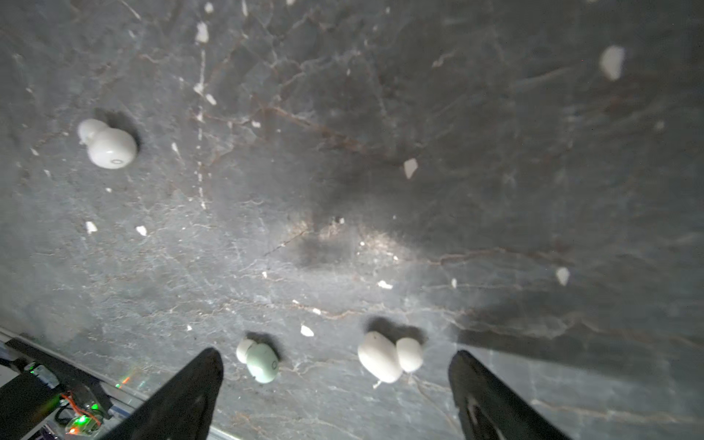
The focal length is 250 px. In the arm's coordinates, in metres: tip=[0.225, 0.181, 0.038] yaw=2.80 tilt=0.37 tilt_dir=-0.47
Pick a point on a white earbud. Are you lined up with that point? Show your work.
White earbud: pixel (111, 144)
Spot straight below the gripper: (354, 312)
Gap right in the image ≈ -0.110 m
Gap up in the image ≈ 0.069 m
Image right, in the arm's axes = (cos(yaw), sin(yaw)) = (cos(2.80), sin(2.80)) = (-0.942, 0.335)
Image up, in the arm's axes = (-sin(yaw), cos(yaw)) = (-0.335, -0.942)
Move = gap right × image right + gap up × image up = -0.110 × (-0.942, 0.335) + 0.069 × (-0.335, -0.942) = (0.081, -0.102) m
New position = tip + move = (0.225, 0.181) + (0.081, -0.102) = (0.306, 0.079) m
Length of the move = √(0.081² + (-0.102)²) = 0.130 m
Lined up (within 0.02 m)? 0.130 ≥ 0.02, so no
